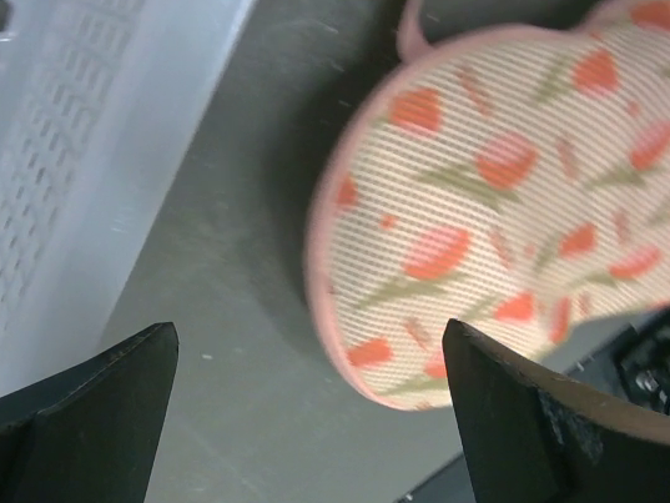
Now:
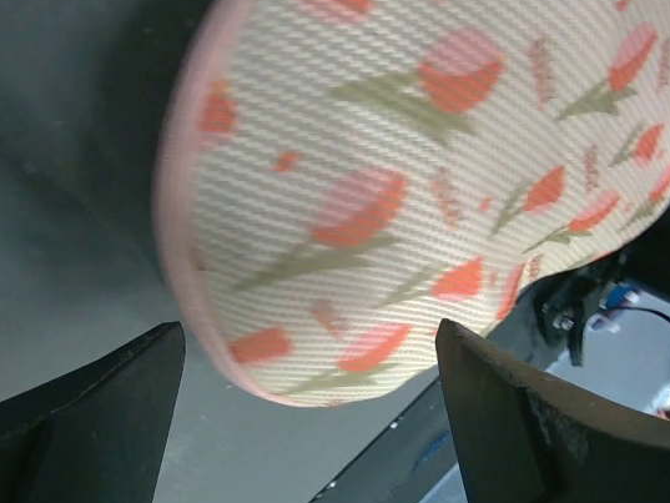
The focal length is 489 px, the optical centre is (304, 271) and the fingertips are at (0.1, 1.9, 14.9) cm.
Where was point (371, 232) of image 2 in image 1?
[446, 270]
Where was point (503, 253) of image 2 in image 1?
[547, 289]
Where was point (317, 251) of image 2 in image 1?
[409, 282]
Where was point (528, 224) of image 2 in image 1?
[566, 267]
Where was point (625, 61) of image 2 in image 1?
[645, 147]
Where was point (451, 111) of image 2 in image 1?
[500, 187]
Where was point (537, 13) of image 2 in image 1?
[560, 120]
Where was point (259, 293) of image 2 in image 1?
[369, 311]
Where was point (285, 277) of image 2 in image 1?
[387, 300]
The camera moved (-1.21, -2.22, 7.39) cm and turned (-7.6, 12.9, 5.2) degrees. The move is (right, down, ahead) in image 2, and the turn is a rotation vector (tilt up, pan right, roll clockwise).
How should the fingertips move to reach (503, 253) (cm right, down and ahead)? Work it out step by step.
Same point in image 1: (547, 289)
Lens distortion: small
With the camera's turn undone = (547, 289) rotated by (7.6, -12.9, -5.2) degrees = (420, 209)
Parallax in x = 420 - 503 = -83 px
Pixels from centre = 420 - 304 = 116 px
Depth = (focal length × move right - pixels from centre × move ahead) / parallax = (489 × (-1.21) - 116 × 7.39) / (-83) = (-591.69 - 857.24) / (-83) = -1448.93 / (-83) = 17.5 cm
Right of the camera = (x - centre x) × depth / focal length = (503 - 304) × 17.5 / 489 = 7.1 cm
Down from the camera = (y - centre y) × depth / focal length = (253 - 271) × 17.5 / 489 = -0.6 cm
Offset = (right, down, depth) - fingertips = (7.1, -0.6, 17.5) - (0.1, 1.9, 14.9) = (7.0, -2.5, 2.6) cm
If I closed now, would that point be between the fingertips? no
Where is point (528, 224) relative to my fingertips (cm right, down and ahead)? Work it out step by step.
Same point in image 1: (566, 267)
Lens distortion: small
With the camera's turn undone = (566, 267) rotated by (7.6, -12.9, -5.2) degrees = (436, 187)
Parallax in x = 436 - 528 = -92 px
Pixels from centre = 436 - 304 = 132 px
Depth = (focal length × move right - pixels from centre × move ahead) / parallax = (489 × (-1.21) - 132 × 7.39) / (-92) = (-591.69 - 975.48) / (-92) = -1567.17 / (-92) = 17.0 cm
Right of the camera = (x - centre x) × depth / focal length = (528 - 304) × 17.0 / 489 = 7.8 cm
Down from the camera = (y - centre y) × depth / focal length = (224 - 271) × 17.0 / 489 = -1.6 cm
Offset = (right, down, depth) - fingertips = (7.8, -1.6, 17.0) - (0.1, 1.9, 14.9) = (7.7, -3.5, 2.1) cm
If I closed now, would that point be between the fingertips? no
